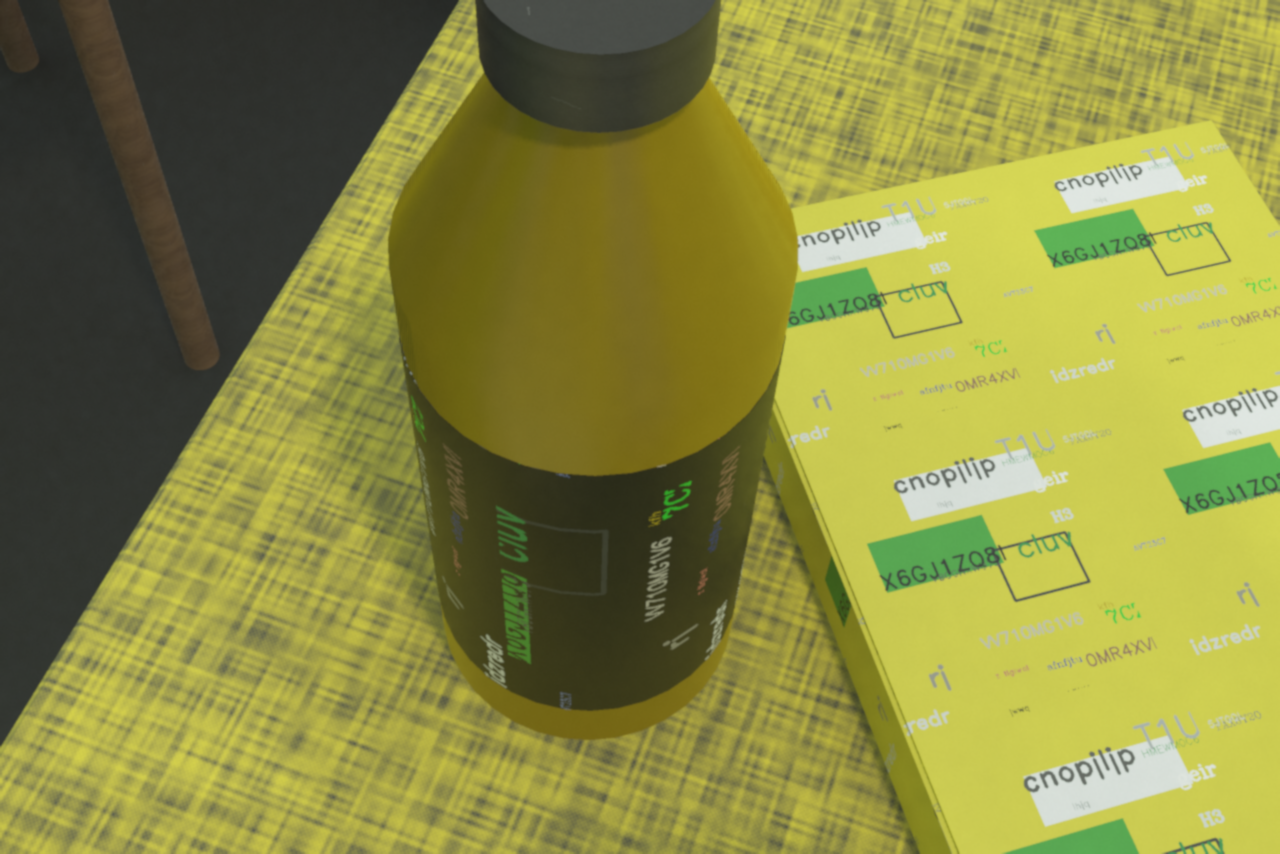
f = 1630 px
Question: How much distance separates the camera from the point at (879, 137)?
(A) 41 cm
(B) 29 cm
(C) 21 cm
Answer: A

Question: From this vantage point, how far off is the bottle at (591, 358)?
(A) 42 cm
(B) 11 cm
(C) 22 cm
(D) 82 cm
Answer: C

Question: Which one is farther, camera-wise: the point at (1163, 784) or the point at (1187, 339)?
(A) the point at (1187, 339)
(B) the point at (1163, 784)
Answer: A

